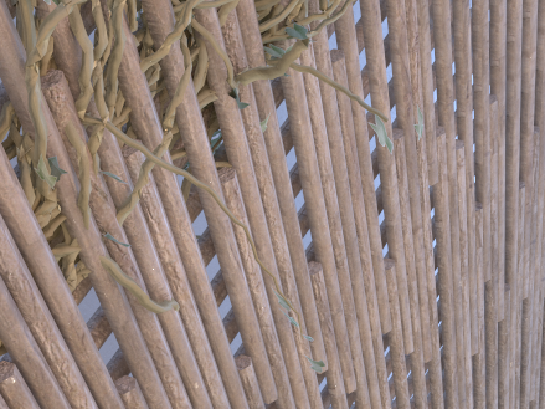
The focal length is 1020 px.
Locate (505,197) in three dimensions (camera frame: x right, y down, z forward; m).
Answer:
(0.55, -0.02, 2.69)

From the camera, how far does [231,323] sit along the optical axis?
177 centimetres

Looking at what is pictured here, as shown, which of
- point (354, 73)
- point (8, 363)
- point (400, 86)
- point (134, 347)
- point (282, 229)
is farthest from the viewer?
point (400, 86)

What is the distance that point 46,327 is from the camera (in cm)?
128

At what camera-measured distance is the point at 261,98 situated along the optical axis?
5.37 ft

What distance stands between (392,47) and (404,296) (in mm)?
465

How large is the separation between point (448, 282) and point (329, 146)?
0.69 m

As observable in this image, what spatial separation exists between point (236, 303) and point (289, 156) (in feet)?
7.94

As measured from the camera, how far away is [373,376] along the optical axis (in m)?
2.16

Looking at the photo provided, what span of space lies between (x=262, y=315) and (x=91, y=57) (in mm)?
569

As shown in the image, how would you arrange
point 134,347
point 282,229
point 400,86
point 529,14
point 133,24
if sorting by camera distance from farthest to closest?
point 529,14, point 400,86, point 282,229, point 134,347, point 133,24

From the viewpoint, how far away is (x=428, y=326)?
2.37 m

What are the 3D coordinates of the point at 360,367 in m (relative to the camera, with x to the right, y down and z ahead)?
(0.17, 0.29, 2.10)

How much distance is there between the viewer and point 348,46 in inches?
72.1

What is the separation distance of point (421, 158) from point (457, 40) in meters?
0.22

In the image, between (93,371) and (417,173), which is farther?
(417,173)

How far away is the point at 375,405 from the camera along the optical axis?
2213 mm

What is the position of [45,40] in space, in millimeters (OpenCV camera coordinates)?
(-221, -143, 1181)

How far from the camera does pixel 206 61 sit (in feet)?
4.97

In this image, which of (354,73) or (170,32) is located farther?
(354,73)

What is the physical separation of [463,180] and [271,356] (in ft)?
2.47

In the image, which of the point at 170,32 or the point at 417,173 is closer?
the point at 170,32

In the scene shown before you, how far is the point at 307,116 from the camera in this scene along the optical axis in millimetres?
1742
